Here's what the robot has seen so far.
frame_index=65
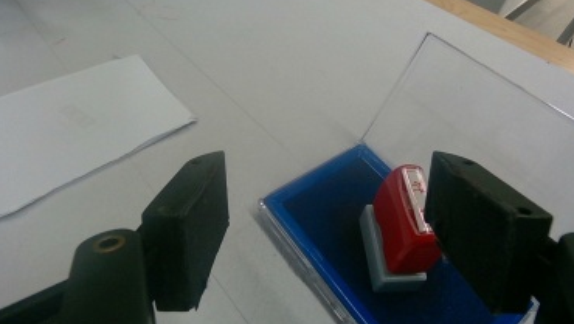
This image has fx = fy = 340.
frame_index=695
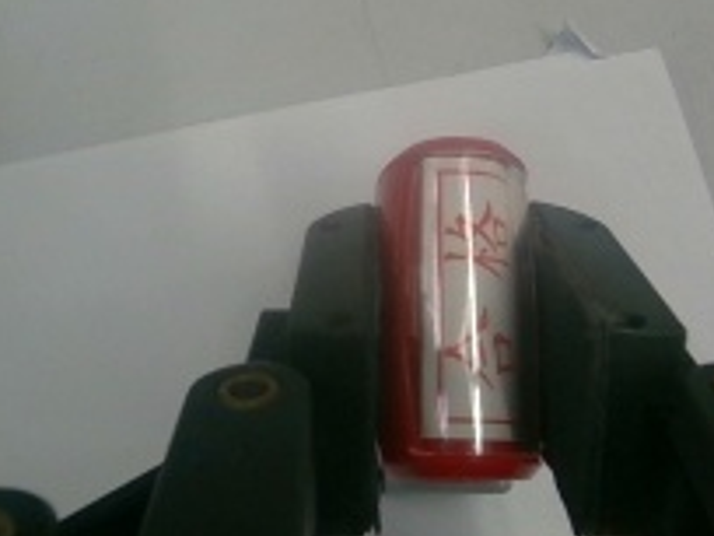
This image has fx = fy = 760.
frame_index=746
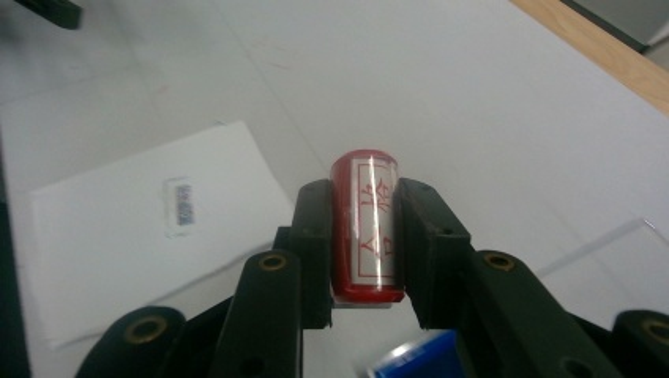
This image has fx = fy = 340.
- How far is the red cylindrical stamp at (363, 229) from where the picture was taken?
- 3.5 inches
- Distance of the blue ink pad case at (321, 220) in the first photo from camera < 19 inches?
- Yes
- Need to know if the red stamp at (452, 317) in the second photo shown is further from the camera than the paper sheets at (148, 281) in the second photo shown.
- No
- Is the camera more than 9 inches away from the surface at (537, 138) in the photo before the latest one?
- No
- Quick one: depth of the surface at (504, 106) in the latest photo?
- 11.8 inches
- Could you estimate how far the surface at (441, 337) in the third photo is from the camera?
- 7.2 inches
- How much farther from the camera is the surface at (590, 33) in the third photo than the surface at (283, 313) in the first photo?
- 8.3 inches
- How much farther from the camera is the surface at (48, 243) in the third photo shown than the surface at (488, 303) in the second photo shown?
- 4.7 inches
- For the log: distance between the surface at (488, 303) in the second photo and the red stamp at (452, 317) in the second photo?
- 0.2 inches
